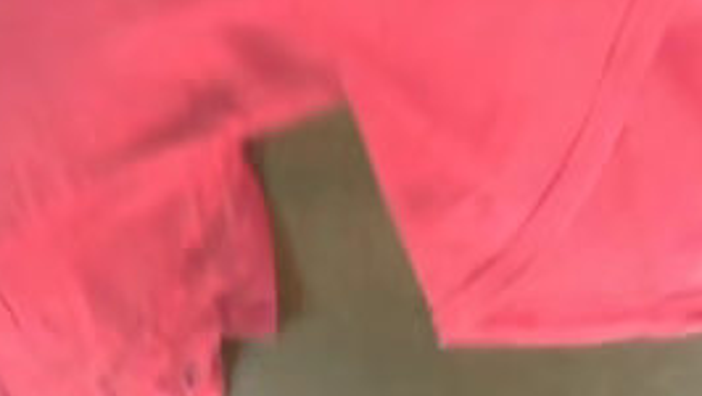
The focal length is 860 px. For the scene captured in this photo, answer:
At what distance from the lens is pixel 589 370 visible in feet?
1.142

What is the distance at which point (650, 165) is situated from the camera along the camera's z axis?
32.8 cm

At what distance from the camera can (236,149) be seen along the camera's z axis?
1.292ft

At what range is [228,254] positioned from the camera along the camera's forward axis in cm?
40.2

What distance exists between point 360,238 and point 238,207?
0.060m

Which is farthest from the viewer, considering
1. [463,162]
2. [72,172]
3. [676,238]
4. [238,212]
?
[72,172]

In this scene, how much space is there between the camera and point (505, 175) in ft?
1.148

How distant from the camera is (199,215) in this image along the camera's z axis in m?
0.405

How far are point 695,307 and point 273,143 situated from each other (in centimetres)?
19.3

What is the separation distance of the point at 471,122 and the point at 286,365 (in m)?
0.143

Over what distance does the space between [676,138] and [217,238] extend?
0.208 meters

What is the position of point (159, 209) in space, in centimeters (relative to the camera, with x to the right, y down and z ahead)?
(-8.9, 0.6, 41.2)

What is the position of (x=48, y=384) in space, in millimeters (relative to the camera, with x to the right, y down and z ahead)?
(-152, 95, 448)

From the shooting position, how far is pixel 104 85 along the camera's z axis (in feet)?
1.359

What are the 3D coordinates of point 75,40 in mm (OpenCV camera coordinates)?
(-129, -74, 417)

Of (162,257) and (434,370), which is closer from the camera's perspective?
(434,370)

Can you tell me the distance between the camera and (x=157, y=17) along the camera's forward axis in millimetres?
400

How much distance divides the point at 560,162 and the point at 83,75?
0.749 feet

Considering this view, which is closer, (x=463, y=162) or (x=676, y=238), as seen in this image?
(x=676, y=238)

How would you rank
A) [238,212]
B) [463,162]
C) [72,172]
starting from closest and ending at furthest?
[463,162]
[238,212]
[72,172]

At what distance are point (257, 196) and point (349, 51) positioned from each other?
7.9 cm

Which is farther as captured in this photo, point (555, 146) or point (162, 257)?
point (162, 257)

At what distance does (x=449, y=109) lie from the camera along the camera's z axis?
1.164 feet
